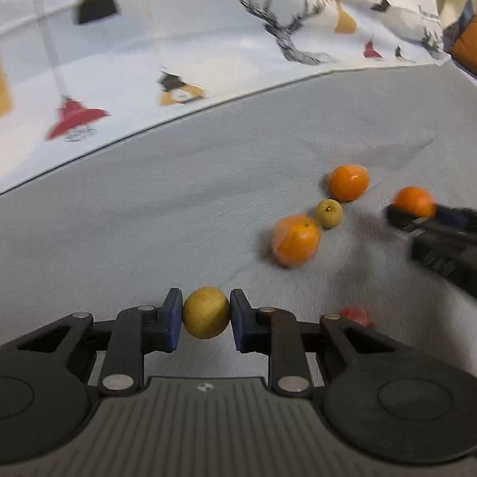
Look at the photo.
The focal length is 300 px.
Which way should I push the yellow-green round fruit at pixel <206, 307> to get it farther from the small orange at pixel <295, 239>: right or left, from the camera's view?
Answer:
Left.
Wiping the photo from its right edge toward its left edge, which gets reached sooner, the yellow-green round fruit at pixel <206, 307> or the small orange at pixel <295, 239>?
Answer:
The small orange.
